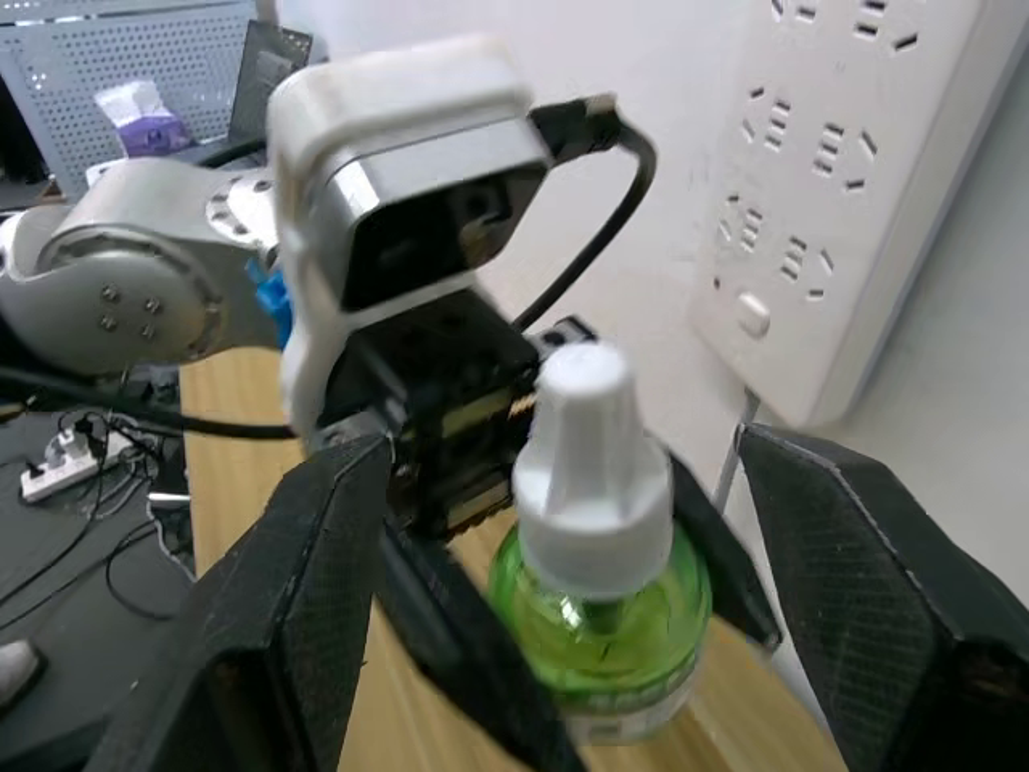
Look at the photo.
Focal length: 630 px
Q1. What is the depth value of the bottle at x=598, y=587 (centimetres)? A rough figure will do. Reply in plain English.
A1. The z-distance from the camera to the bottle at x=598, y=587 is 12 cm.

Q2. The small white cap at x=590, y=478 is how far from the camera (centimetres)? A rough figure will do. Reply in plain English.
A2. The distance from the camera to the small white cap at x=590, y=478 is 11 cm.

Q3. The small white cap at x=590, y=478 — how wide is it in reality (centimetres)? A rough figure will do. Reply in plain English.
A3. The real width of the small white cap at x=590, y=478 is roughly 3 cm.

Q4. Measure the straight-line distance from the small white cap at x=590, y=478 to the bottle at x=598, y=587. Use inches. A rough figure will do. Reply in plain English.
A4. A straight line from the small white cap at x=590, y=478 to the bottle at x=598, y=587 would be 1 in long.

